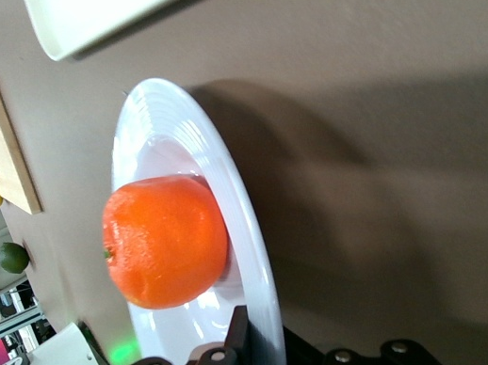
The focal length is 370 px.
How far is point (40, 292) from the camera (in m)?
1.028
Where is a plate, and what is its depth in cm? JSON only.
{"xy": [166, 136], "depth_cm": 17.5}
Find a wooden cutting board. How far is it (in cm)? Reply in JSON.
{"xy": [13, 181], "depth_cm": 64.7}
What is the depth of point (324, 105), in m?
0.148
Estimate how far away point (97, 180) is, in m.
0.372
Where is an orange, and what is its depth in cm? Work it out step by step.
Location: (164, 230)
Opposite edges: (155, 178), (176, 304)
Apparent size = √((176 - 155)² + (304 - 178)²) = 128 px
True size ≈ 6.1 cm
Distance = focal length × true size / apparent size = 370 × 6.1 / 128 = 17.6 cm
